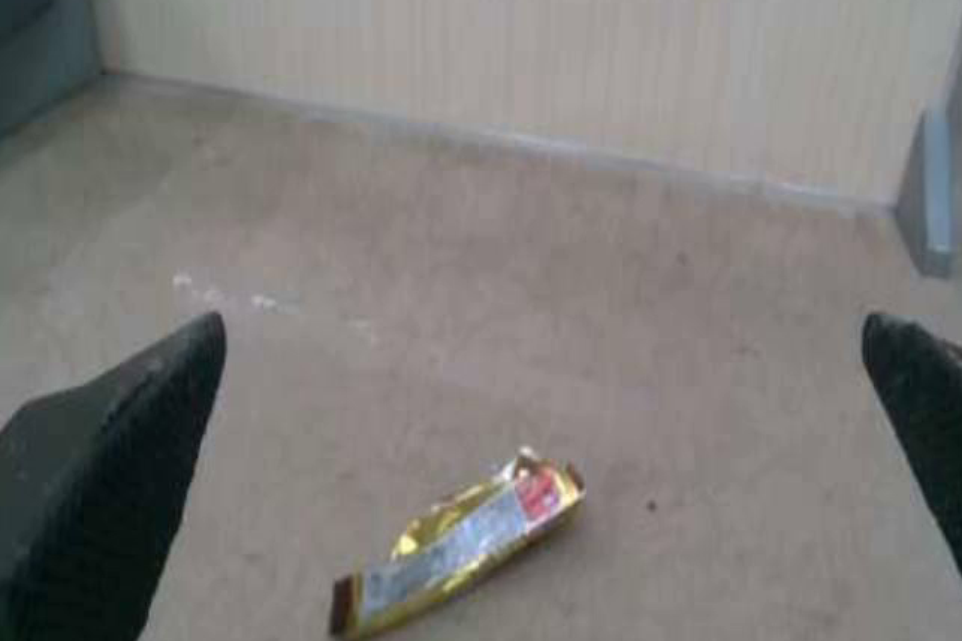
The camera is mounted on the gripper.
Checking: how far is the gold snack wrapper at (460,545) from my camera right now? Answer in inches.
Roughly 19.5 inches.

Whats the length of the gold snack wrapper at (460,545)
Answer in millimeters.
I'd guess 192 millimeters.

